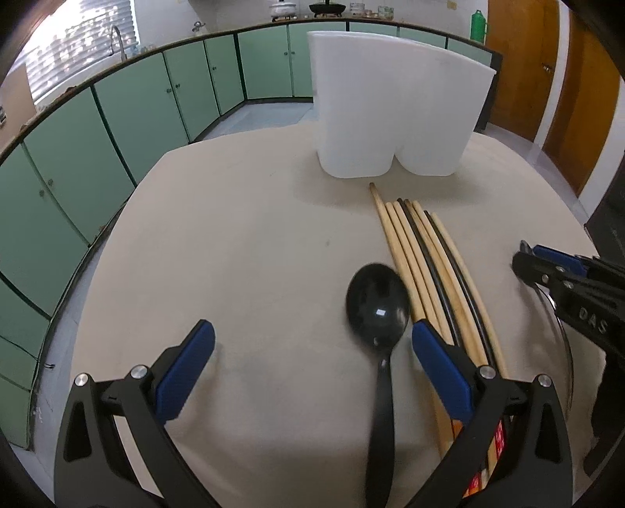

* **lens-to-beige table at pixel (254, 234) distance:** 16.1 cm.
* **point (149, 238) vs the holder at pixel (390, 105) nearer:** The holder at pixel (390, 105).
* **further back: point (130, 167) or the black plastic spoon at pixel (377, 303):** Point (130, 167).
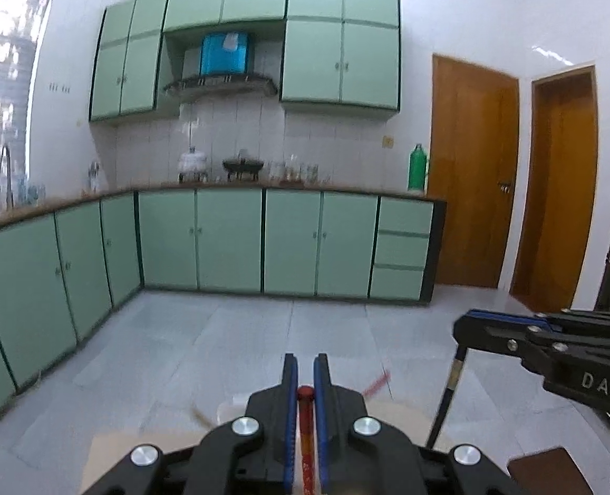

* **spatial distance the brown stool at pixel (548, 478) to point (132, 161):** 324.6 cm.
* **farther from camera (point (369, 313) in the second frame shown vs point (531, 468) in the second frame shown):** Point (369, 313) in the second frame shown.
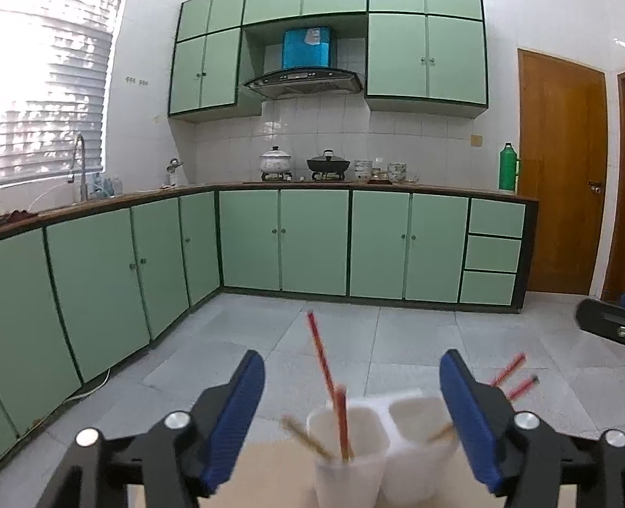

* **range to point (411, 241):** 195.3 cm.
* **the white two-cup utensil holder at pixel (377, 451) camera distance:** 24.9 cm.
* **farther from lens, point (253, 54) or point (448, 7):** Point (253, 54).
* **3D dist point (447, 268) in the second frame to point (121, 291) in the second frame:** 258.8 cm.
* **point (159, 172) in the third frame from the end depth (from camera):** 23.4 cm.
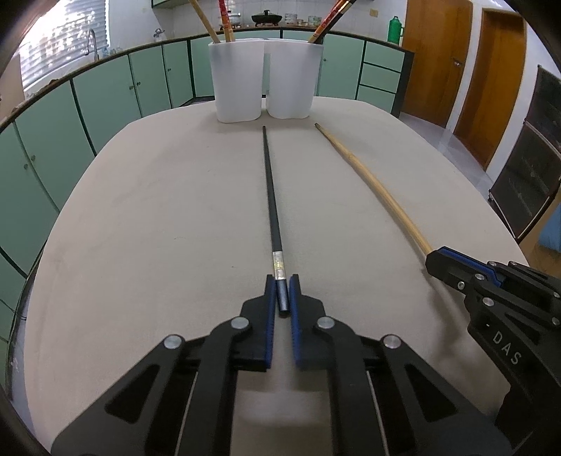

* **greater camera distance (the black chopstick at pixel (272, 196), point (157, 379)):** The black chopstick at pixel (272, 196).
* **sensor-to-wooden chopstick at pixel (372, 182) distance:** 18.7 cm.
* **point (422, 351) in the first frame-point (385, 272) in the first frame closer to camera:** Point (422, 351) in the first frame.
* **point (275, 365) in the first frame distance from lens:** 10.9 cm.
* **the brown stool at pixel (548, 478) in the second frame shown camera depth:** 47.5 cm.
